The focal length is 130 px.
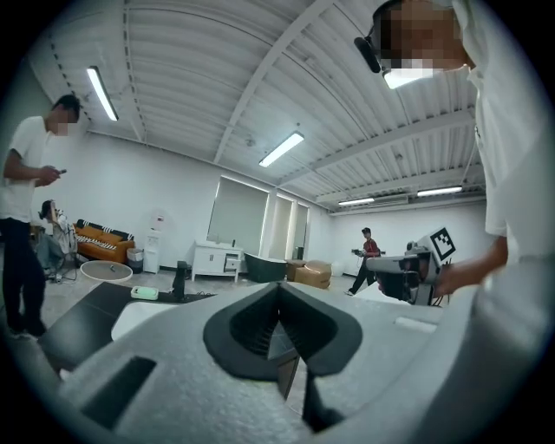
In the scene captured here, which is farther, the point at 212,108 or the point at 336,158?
the point at 336,158

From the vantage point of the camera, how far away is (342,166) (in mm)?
2726

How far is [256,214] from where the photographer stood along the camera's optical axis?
152.30 inches

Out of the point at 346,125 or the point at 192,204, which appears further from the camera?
the point at 192,204

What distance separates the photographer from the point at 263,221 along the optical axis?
13.108 ft

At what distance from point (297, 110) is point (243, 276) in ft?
12.511

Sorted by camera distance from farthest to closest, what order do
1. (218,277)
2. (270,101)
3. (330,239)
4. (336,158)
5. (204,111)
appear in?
(330,239)
(218,277)
(336,158)
(204,111)
(270,101)

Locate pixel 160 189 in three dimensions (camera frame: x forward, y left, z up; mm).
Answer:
(2372, 2683, 693)

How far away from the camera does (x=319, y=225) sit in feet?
17.568

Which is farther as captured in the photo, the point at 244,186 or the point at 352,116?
the point at 244,186

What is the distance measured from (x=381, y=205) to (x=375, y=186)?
1179 millimetres

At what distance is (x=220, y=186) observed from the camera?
3284 millimetres

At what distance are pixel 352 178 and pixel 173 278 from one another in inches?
188.72

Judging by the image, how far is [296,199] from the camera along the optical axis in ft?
15.520

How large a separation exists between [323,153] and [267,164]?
1183 millimetres

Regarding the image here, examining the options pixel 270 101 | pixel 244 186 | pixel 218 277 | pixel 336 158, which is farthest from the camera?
pixel 244 186

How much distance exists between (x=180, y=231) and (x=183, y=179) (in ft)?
4.097

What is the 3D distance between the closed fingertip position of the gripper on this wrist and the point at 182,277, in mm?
607

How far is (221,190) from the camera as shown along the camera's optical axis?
329.3 centimetres

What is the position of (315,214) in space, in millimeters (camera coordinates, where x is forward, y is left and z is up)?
(5245, -1523, 208)

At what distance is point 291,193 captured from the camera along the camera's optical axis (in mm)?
4630

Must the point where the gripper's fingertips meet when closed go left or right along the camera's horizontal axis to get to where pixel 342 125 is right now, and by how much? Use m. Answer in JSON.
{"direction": "right", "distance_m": 0.992}

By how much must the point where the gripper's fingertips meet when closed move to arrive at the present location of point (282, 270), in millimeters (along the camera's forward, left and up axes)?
(3308, -107, -1320)

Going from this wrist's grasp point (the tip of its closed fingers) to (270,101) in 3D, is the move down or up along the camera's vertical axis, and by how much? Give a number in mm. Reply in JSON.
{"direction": "up", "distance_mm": 1709}

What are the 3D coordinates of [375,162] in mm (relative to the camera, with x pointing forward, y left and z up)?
(2312, -2113, 1236)

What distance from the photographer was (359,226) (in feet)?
15.648

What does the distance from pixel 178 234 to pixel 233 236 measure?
1394mm
